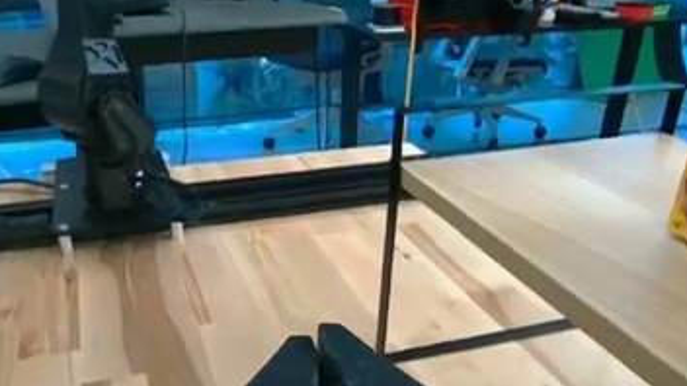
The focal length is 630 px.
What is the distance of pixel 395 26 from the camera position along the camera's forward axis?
2519 millimetres

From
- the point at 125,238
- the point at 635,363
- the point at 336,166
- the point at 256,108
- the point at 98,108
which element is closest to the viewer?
the point at 635,363

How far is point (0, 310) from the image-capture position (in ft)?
1.558

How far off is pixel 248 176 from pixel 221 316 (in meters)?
0.303

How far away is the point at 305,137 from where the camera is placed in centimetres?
329.8

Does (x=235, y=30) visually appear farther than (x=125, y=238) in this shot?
Yes

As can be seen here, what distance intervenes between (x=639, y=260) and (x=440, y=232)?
36.1 cm

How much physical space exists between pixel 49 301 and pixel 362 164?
0.404 m

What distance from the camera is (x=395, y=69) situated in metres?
3.055

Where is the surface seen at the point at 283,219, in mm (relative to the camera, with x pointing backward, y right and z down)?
(-664, -64, 28)

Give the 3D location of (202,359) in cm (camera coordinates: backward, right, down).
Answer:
(-43.6, -10.1, 11.9)

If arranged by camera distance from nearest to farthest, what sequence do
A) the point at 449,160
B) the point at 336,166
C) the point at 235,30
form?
the point at 449,160 < the point at 336,166 < the point at 235,30

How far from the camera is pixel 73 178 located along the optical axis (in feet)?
2.198

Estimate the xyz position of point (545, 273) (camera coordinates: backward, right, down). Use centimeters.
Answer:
(-27.4, 8.3, 3.4)

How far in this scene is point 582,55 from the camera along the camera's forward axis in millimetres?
3537

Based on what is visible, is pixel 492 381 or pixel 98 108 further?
pixel 98 108

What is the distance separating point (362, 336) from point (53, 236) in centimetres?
31.6

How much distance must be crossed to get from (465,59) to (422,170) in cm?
310.8

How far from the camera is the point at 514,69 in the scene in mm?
3493

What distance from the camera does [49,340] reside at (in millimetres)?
444

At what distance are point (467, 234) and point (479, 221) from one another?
0.011 meters

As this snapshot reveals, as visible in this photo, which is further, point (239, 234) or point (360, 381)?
point (239, 234)

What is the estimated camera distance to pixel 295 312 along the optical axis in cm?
50.0
